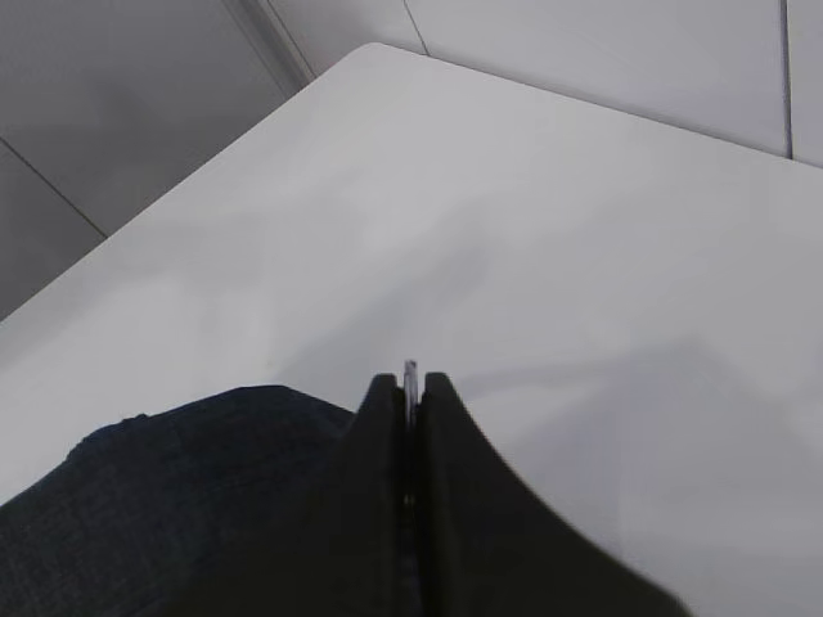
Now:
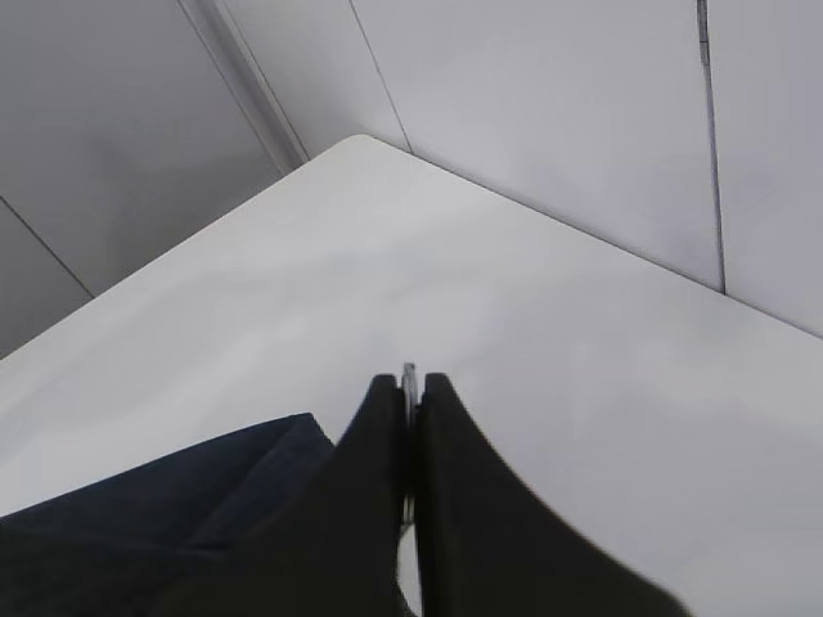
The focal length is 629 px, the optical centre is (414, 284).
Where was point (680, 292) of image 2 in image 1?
[740, 163]
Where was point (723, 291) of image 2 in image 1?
[789, 155]
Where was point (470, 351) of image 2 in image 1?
[503, 250]
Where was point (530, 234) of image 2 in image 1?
[563, 122]
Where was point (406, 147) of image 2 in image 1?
[422, 49]
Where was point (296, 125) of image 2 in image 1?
[302, 44]
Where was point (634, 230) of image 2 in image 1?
[684, 99]
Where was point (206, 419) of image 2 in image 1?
[229, 343]
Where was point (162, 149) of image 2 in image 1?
[165, 80]
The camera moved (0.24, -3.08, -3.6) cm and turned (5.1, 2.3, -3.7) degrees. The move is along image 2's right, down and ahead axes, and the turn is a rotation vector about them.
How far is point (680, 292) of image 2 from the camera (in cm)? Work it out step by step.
In image 1: (740, 163)
Lens distortion: small
With the camera's turn undone = (740, 163) rotated by (-5.1, -2.3, 3.7) degrees = (710, 242)
Disparity in y = 242 − 292 = -50 px
Pixels from centre = 242 − 284 = -42 px
Depth = (focal length × move down − pixels from centre × move ahead) / disparity = (629 × (-3.08) − (-42) × (-3.6)) / (-50) = (-1937.32 − 151.2) / (-50) = -2088.52 / (-50) = 41.8 cm
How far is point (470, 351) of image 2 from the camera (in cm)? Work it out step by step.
In image 1: (503, 250)
Lens distortion: small
With the camera's turn undone = (503, 250) rotated by (-5.1, -2.3, 3.7) degrees = (478, 311)
Disparity in y = 311 − 351 = -40 px
Pixels from centre = 311 − 284 = 27 px
Depth = (focal length × move down − pixels from centre × move ahead) / disparity = (629 × (-3.08) − 27 × (-3.6)) / (-40) = (-1937.32 − (-97.2)) / (-40) = -1840.12 / (-40) = 46.0 cm
